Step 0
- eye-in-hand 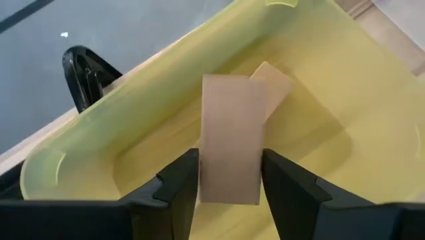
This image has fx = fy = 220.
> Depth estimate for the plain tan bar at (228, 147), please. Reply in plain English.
That's 0.102 m.
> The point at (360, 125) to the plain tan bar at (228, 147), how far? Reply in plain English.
Roughly 0.112 m in a straight line.
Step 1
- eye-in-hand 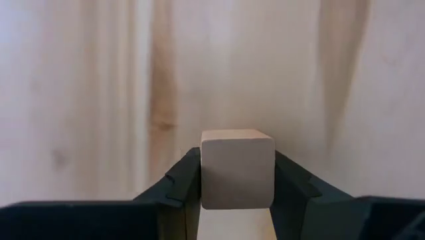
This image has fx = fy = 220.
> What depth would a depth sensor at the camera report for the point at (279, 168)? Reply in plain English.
0.082 m from the camera.
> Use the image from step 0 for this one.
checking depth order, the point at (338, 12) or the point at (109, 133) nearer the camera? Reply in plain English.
The closer one is the point at (338, 12).
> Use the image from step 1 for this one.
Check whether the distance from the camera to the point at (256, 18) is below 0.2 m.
Yes
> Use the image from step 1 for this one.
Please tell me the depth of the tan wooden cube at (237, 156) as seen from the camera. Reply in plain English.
0.082 m from the camera.
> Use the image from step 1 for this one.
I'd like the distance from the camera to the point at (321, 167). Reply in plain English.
About 0.125 m.
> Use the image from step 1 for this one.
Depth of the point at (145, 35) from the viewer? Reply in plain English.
About 0.118 m.
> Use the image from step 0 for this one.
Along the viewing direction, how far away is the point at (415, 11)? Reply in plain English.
About 0.167 m from the camera.
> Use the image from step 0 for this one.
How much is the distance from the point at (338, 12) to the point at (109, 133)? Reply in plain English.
0.153 m or so.
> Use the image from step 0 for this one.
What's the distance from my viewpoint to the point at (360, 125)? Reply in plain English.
0.154 m.
